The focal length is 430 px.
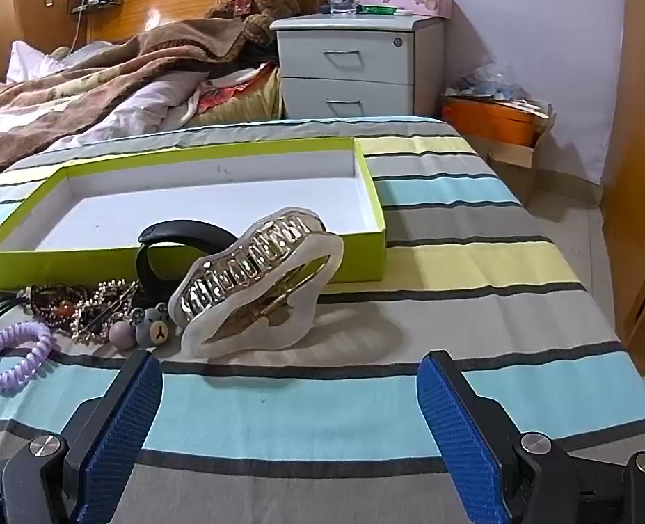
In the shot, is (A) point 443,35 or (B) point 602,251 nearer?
(B) point 602,251

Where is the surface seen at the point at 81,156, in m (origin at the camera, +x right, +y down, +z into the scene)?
(-0.296, -0.130, 0.460)

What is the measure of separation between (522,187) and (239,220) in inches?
45.31

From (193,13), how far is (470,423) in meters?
1.98

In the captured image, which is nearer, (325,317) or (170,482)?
(170,482)

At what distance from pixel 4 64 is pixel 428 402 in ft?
9.02

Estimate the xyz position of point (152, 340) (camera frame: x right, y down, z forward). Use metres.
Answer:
(-0.086, 0.041, 0.205)

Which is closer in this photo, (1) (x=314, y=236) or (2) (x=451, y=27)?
(1) (x=314, y=236)

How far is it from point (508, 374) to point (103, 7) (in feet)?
7.81

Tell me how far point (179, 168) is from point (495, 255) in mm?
270

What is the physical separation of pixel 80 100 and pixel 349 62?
0.74 meters

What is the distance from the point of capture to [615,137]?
1.10 m

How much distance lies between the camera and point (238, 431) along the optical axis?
0.564 ft

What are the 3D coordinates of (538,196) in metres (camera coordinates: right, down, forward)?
(0.760, -0.221, 1.357)

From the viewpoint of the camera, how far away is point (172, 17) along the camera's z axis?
65.04 inches

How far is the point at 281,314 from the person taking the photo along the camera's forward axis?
20.7 centimetres

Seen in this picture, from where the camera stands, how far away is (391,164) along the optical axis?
38.8 centimetres

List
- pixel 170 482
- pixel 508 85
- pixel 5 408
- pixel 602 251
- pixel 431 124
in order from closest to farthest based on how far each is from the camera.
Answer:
pixel 170 482
pixel 5 408
pixel 431 124
pixel 602 251
pixel 508 85

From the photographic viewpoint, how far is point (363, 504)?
0.469 ft

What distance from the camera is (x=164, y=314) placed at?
0.21 meters

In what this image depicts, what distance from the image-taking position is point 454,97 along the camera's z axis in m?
1.23

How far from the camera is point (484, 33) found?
48.32 inches

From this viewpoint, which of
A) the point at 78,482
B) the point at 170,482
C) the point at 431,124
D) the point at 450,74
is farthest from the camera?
the point at 450,74
